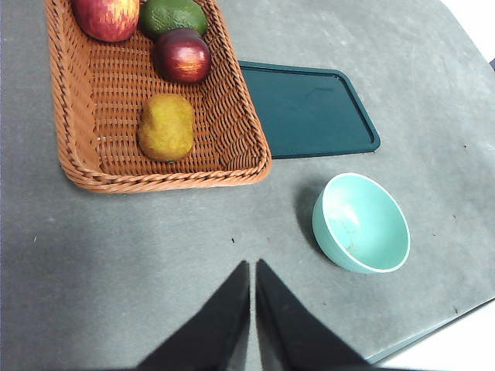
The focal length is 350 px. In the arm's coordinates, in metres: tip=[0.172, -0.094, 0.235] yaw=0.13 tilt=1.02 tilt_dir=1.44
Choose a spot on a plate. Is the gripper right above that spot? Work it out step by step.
Plate: pixel (309, 108)
Spot straight below the gripper: (152, 364)
Offset right in the picture ≈ 0.176 m
Offset up in the picture ≈ 0.359 m
Picture right, in the arm's axes = (cos(yaw), sin(yaw)) = (cos(0.13), sin(0.13)) = (0.992, 0.130)
Picture up, in the arm's axes = (-sin(yaw), cos(yaw)) = (-0.130, 0.992)
Move = offset right · picture right + offset up · picture up = 0.176 · (0.992, 0.130) + 0.359 · (-0.130, 0.992) = (0.128, 0.379) m
Target = tip + move = (0.172, -0.094) + (0.128, 0.379) = (0.300, 0.285) m
Length of the move = √(0.128² + 0.379²) = 0.400 m
Lined up (within 0.02 m)? 0.400 ≥ 0.02, so no
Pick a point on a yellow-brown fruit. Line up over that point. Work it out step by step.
Yellow-brown fruit: pixel (166, 127)
Spot straight below the gripper: (152, 364)
Offset right in the picture ≈ -0.029 m (measured in the arm's xy plane; from this camera angle, the point appears right of the landing spot)
Offset up in the picture ≈ 0.193 m
Picture right, in the arm's axes = (cos(yaw), sin(yaw)) = (cos(0.13), sin(0.13)) = (0.992, 0.130)
Picture up, in the arm's axes = (-sin(yaw), cos(yaw)) = (-0.130, 0.992)
Move = offset right · picture right + offset up · picture up = -0.029 · (0.992, 0.130) + 0.193 · (-0.130, 0.992) = (-0.054, 0.188) m
Target = tip + move = (0.172, -0.094) + (-0.054, 0.188) = (0.118, 0.094) m
Length of the move = √((-0.054)² + 0.188²) = 0.196 m
Already lined up (within 0.02 m)? 0.196 ≥ 0.02, so no
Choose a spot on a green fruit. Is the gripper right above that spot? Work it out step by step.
Green fruit: pixel (174, 14)
Spot straight below the gripper: (152, 364)
Offset right in the picture ≈ -0.045 m (measured in the arm's xy plane; from this camera angle, the point appears right of the landing spot)
Offset up in the picture ≈ 0.358 m
Picture right, in the arm's axes = (cos(yaw), sin(yaw)) = (cos(0.13), sin(0.13)) = (0.992, 0.130)
Picture up, in the arm's axes = (-sin(yaw), cos(yaw)) = (-0.130, 0.992)
Move = offset right · picture right + offset up · picture up = -0.045 · (0.992, 0.130) + 0.358 · (-0.130, 0.992) = (-0.091, 0.349) m
Target = tip + move = (0.172, -0.094) + (-0.091, 0.349) = (0.081, 0.255) m
Length of the move = √((-0.091)² + 0.349²) = 0.361 m
Lined up (within 0.02 m)? 0.361 ≥ 0.02, so no
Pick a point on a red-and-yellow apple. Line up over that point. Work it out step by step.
Red-and-yellow apple: pixel (107, 17)
Spot straight below the gripper: (152, 364)
Offset right in the picture ≈ -0.110 m
Offset up in the picture ≈ 0.315 m
Picture right, in the arm's axes = (cos(yaw), sin(yaw)) = (cos(0.13), sin(0.13)) = (0.992, 0.130)
Picture up, in the arm's axes = (-sin(yaw), cos(yaw)) = (-0.130, 0.992)
Move = offset right · picture right + offset up · picture up = -0.110 · (0.992, 0.130) + 0.315 · (-0.130, 0.992) = (-0.150, 0.298) m
Target = tip + move = (0.172, -0.094) + (-0.150, 0.298) = (0.022, 0.204) m
Length of the move = √((-0.150)² + 0.298²) = 0.334 m
Already lined up (within 0.02 m)? 0.334 ≥ 0.02, so no
